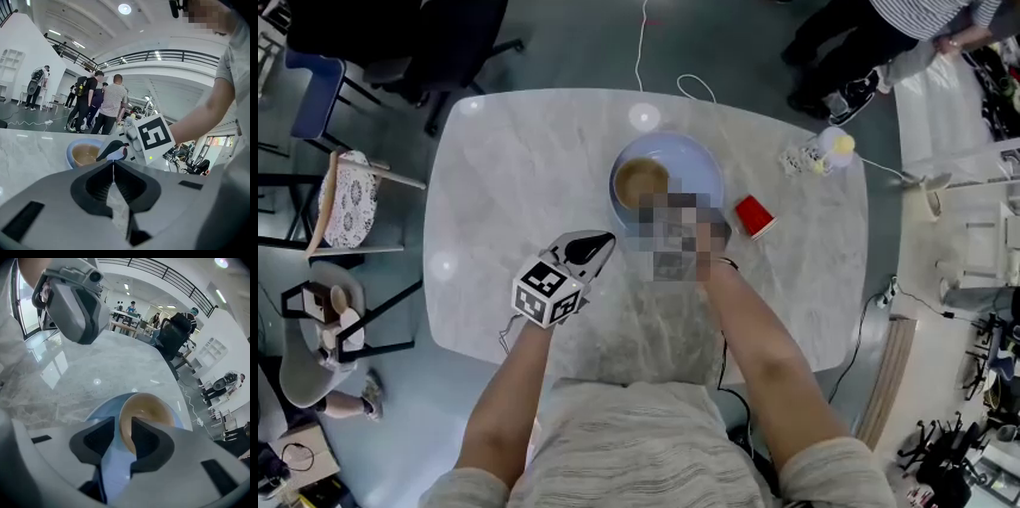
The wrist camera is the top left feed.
The bowl at pixel (85,156) and the surface at (52,88): which is further from the camera?
=> The surface at (52,88).
Now determine: the surface at (70,72) or the surface at (153,82), which is farther from the camera?
=> The surface at (70,72).
Which one's further back, the surface at (173,108) or the surface at (115,72)?
=> The surface at (173,108).
How far is the surface at (76,154) from where the picture was taken?
=> 0.7 feet.
Tell me the distance from the camera to the surface at (71,83).
=> 12.5 feet.
How far off is the surface at (173,108) from the bowl at pixel (85,156)?
=> 15.9 feet.
Distance from the surface at (71,83) to the surface at (115,72)?
=> 11.5 feet.
